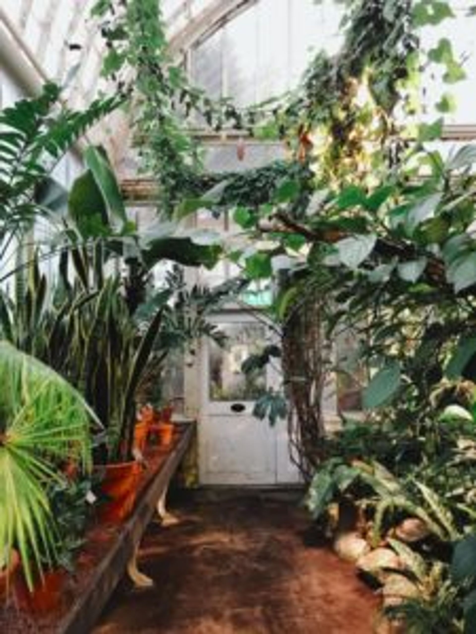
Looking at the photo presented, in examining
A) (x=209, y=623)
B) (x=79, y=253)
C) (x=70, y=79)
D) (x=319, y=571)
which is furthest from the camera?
(x=319, y=571)

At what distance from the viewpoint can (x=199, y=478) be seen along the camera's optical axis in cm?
665

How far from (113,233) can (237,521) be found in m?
4.22

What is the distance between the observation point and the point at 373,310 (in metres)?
1.14

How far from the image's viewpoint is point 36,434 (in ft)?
3.29

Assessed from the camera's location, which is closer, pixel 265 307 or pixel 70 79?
pixel 70 79

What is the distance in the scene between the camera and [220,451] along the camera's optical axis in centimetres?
675

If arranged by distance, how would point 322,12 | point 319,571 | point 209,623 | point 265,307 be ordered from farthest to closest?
point 265,307
point 319,571
point 209,623
point 322,12

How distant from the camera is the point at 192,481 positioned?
654 centimetres

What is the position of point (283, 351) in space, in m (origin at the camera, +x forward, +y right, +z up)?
(5.21, 0.40, -0.30)

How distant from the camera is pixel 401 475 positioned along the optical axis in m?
4.60

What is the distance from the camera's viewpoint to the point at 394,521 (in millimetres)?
4223

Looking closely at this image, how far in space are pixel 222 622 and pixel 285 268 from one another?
2887mm

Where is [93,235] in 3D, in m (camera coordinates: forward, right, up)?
(1.66, -0.41, 0.23)

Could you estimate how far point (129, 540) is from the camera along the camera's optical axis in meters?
2.22

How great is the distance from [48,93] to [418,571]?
3.15 meters

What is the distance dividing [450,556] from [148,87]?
12.3 ft

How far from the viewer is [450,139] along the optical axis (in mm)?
7043

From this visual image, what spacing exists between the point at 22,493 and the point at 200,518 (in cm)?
476

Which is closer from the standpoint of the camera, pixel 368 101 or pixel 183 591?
pixel 368 101

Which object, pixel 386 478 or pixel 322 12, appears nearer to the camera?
pixel 322 12

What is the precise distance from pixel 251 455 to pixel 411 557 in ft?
10.9

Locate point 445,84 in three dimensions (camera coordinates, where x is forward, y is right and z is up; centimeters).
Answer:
(161, 57, 63)
